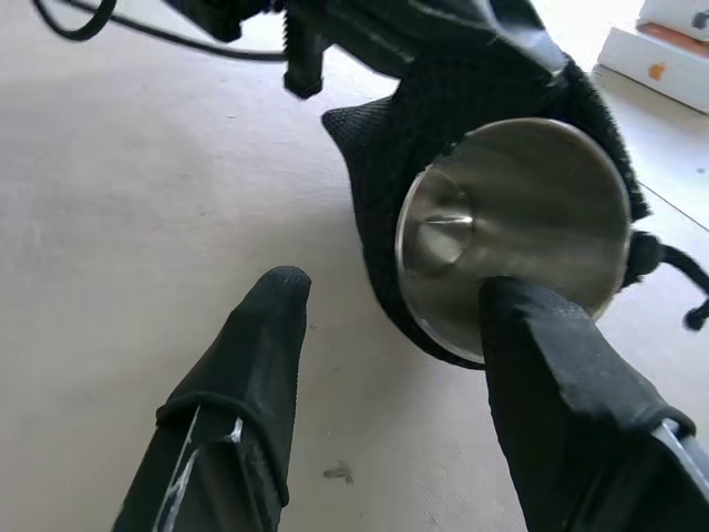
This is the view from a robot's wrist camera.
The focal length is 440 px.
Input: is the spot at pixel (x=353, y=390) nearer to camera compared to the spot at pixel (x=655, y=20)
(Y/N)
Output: Y
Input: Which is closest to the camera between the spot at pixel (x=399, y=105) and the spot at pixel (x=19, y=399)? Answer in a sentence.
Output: In the depth comparison of the spot at pixel (x=399, y=105) and the spot at pixel (x=19, y=399), the closer one is the spot at pixel (x=399, y=105).
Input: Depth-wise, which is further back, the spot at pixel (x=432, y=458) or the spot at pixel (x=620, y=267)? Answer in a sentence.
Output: Of the two, the spot at pixel (x=432, y=458) and the spot at pixel (x=620, y=267), the farther is the spot at pixel (x=432, y=458).
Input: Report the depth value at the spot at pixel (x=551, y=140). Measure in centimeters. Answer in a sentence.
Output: The distance between the lens and the spot at pixel (x=551, y=140) is 10.8 cm.
